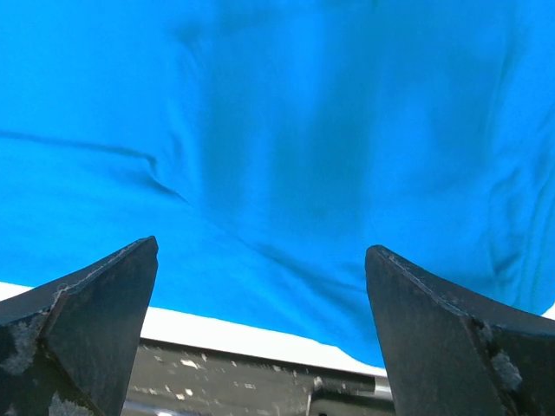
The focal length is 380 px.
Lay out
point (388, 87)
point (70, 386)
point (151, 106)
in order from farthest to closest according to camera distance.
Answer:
point (151, 106), point (388, 87), point (70, 386)

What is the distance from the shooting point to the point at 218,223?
232mm

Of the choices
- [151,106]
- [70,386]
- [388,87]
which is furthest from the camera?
[151,106]

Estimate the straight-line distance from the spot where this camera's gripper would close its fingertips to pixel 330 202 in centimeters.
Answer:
7.9

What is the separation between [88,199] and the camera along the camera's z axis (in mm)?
239

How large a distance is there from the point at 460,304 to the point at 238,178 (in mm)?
153

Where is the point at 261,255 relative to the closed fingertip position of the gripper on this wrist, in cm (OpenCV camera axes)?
(-0.3, 1.2, 8.6)

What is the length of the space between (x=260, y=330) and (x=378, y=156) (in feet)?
0.463

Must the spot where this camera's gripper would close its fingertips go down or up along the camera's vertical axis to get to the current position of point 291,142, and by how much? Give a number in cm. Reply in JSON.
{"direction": "up", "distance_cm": 5.4}

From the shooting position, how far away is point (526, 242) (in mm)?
209

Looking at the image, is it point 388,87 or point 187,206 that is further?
point 187,206

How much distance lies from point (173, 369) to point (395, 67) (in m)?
0.254

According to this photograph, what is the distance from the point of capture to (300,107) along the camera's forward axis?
20.1cm

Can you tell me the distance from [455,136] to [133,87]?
0.176 m

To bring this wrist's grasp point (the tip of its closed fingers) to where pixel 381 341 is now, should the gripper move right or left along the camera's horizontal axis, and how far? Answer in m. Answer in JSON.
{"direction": "right", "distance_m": 0.044}

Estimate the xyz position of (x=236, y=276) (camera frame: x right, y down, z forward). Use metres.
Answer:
(-0.027, 0.044, 0.244)

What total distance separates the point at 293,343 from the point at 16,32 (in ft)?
0.839

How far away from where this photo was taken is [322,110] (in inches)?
7.85

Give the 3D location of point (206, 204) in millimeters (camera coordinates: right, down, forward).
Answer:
(-43, -2, 228)

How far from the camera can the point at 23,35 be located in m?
0.208

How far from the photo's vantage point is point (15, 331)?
0.065 m

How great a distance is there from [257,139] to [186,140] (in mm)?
42

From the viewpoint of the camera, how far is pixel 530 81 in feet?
0.585

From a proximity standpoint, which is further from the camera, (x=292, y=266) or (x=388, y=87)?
(x=292, y=266)

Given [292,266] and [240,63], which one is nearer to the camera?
[240,63]

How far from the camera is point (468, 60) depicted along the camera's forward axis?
0.589 feet

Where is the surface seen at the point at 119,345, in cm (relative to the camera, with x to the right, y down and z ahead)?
(-4.8, 4.2, 11.2)
